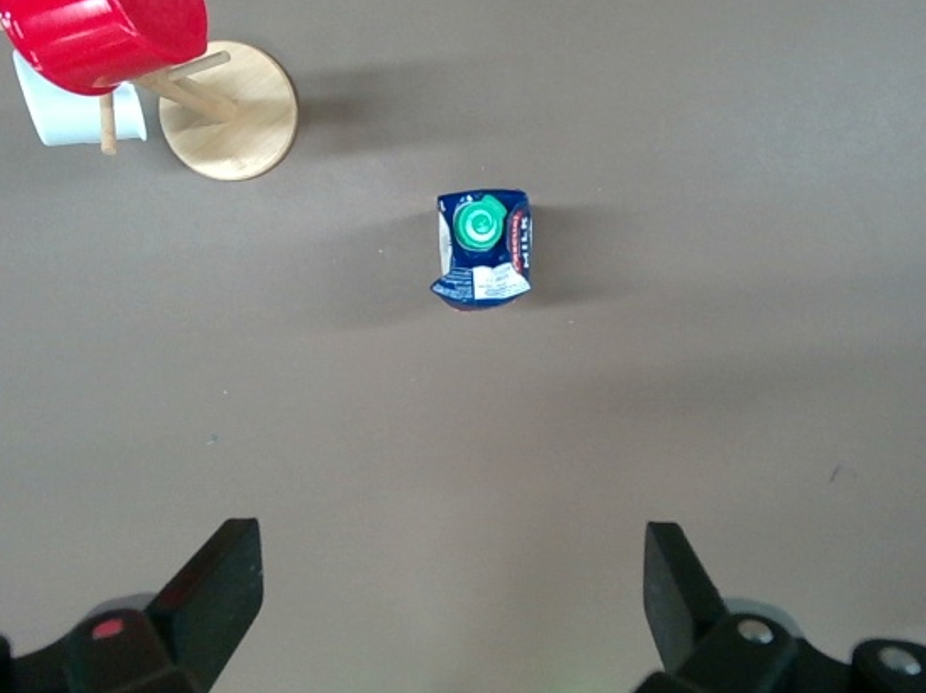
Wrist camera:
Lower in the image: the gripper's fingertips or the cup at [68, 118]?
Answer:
the gripper's fingertips
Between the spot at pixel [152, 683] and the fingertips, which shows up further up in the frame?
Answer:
the fingertips
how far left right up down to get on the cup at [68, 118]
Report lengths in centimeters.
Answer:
left by 28.1 cm, up by 17.2 cm
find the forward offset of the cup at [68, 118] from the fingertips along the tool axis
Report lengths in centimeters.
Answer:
roughly 29.4 cm
